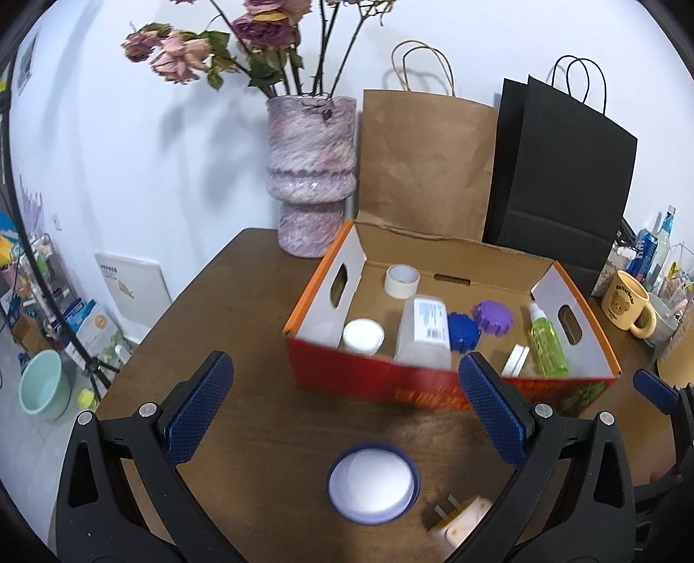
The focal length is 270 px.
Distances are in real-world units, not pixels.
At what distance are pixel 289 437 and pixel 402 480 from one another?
0.095 m

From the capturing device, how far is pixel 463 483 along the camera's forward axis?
0.146 meters

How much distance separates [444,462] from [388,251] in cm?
28.3

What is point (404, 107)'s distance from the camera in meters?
0.316

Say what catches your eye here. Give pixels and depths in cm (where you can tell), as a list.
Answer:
- brown table (243, 303): 31.3 cm
- white cap (364, 335): 26.0 cm
- tape roll (402, 281): 34.9 cm
- pale plug adapter (459, 522)
- translucent jug (425, 331): 19.9 cm
- blue-rimmed lid (373, 484): 15.0 cm

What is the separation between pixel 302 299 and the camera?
218 millimetres

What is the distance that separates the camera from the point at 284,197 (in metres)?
0.337

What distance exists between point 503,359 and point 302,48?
0.528 m

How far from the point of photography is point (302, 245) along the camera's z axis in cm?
39.1

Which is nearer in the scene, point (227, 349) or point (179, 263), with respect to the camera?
point (227, 349)

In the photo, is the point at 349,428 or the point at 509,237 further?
the point at 509,237

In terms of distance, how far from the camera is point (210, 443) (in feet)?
0.544

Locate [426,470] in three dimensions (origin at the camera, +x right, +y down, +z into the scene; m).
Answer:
(0.064, 0.153, 0.160)

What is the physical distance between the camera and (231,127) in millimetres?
406

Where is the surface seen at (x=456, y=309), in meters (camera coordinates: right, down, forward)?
(0.143, 0.045, 0.323)

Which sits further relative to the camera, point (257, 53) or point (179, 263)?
point (179, 263)

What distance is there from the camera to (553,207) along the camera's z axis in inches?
11.42

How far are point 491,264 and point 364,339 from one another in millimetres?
226
